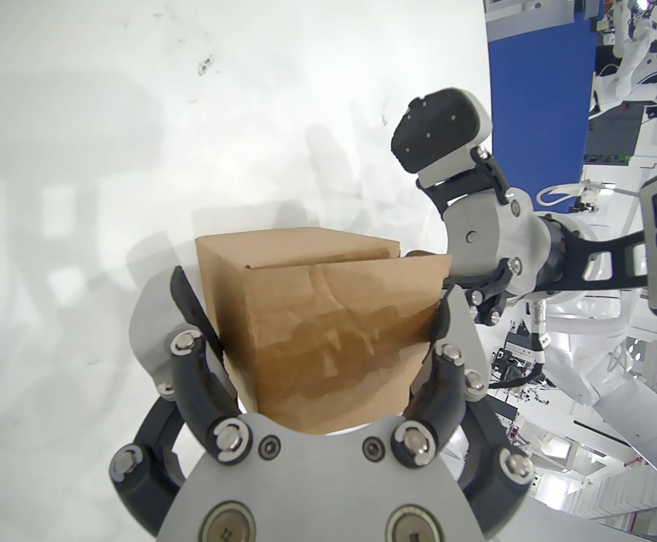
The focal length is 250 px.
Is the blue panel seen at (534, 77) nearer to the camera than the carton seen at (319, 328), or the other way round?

carton

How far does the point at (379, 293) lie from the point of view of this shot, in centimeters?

10

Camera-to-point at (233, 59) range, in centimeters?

13

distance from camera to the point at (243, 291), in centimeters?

8

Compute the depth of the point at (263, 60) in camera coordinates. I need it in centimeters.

14

